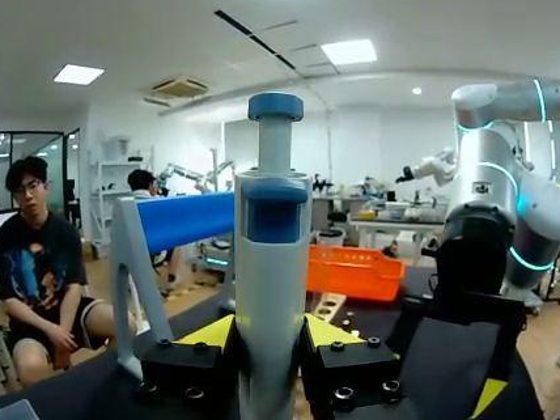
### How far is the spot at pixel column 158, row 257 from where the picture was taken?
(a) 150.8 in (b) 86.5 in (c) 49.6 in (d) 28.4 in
b

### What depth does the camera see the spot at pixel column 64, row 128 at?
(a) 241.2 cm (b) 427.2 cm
b

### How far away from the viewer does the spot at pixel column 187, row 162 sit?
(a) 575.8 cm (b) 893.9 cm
a

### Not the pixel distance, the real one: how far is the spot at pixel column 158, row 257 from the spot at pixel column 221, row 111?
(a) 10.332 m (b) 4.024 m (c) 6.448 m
b

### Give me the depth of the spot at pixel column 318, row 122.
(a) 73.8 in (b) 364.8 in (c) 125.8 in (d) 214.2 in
d

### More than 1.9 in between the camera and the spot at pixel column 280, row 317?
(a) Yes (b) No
a

